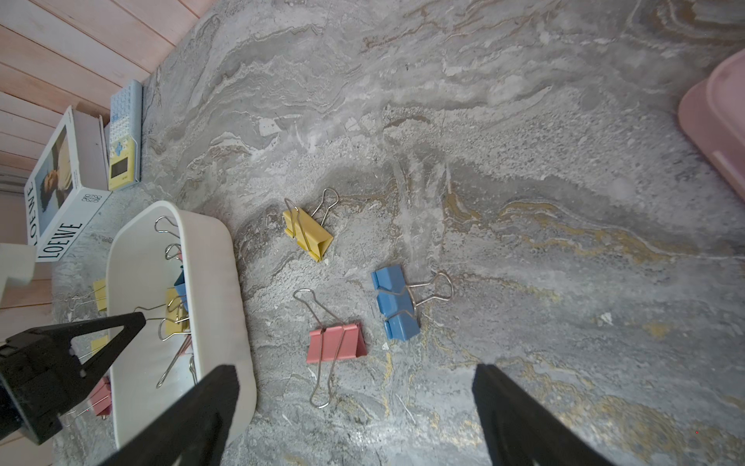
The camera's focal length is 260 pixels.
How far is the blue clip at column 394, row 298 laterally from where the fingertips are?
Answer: right: 2.6 centimeters
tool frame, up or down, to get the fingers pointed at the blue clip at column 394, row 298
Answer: down
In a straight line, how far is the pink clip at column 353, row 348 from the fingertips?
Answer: 12.6 centimeters
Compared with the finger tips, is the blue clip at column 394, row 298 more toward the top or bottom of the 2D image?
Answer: top
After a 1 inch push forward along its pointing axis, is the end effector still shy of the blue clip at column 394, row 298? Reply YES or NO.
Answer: YES
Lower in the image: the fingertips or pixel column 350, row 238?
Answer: the fingertips
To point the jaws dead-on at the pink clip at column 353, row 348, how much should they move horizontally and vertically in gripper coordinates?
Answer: left: 0.5 centimeters, down: 8.9 centimeters
